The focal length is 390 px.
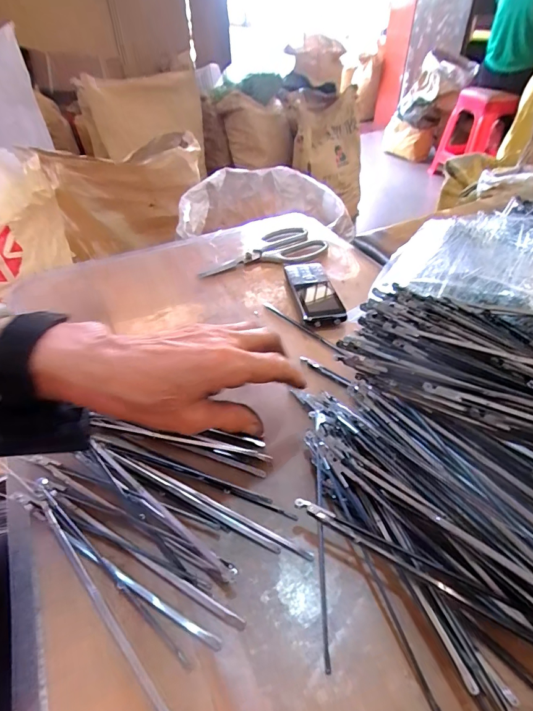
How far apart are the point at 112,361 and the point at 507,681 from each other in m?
0.289

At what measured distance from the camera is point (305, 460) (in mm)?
318

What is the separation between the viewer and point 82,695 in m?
0.216

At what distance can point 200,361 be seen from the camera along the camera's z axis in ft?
0.787

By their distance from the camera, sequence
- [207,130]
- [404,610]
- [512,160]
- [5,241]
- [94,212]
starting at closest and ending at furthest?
[404,610]
[5,241]
[94,212]
[512,160]
[207,130]

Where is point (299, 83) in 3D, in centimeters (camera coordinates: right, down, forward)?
(16.8, -137.9, 196.1)

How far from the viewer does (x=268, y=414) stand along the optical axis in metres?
0.363

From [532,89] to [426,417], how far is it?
8.309 feet

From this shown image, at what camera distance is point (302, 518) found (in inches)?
11.22

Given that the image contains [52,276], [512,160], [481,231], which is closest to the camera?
[481,231]

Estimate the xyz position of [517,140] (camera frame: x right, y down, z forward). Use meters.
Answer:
(1.323, -1.137, 2.039)

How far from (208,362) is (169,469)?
0.121 metres

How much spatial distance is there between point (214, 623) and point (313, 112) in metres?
1.987

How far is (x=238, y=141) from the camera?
1674mm

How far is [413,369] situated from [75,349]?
0.775 ft

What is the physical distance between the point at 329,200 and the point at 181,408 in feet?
2.153

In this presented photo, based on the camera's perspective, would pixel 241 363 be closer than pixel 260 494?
Yes

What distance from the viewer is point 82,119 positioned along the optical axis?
170.6 cm

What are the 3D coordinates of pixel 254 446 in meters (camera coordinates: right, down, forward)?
(-0.010, 0.077, 0.330)

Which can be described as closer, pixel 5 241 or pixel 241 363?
pixel 241 363

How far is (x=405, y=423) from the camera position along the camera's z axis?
0.973 feet

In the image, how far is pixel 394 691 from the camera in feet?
0.699

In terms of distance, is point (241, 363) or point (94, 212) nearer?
point (241, 363)
